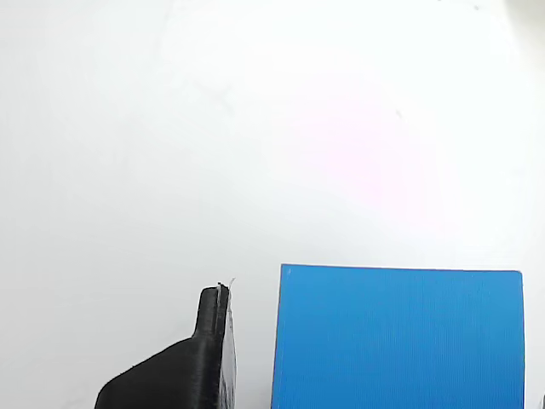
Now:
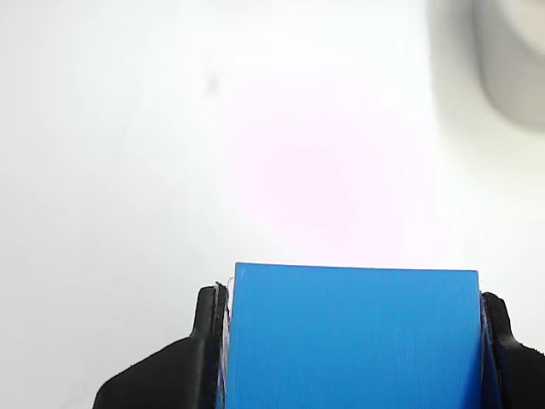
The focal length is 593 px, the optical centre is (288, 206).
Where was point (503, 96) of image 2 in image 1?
out of view
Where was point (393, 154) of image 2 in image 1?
[468, 55]
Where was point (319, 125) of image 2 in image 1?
[387, 23]
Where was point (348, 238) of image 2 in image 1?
[426, 139]
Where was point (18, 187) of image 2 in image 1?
[46, 95]
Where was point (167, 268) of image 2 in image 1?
[218, 173]
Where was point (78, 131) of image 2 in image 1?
[117, 33]
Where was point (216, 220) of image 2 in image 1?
[276, 118]
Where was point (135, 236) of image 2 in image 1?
[181, 138]
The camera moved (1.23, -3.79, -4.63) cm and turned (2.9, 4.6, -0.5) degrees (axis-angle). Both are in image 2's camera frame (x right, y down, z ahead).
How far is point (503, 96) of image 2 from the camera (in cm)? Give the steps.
Match in image 1: out of view, so can't triangulate
Depth by eye ≈ 41.4 cm
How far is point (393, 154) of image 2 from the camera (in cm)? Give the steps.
Match in image 1: (468, 55)
Lens distortion: too large to triangulate
Depth by eye ≈ 38.0 cm
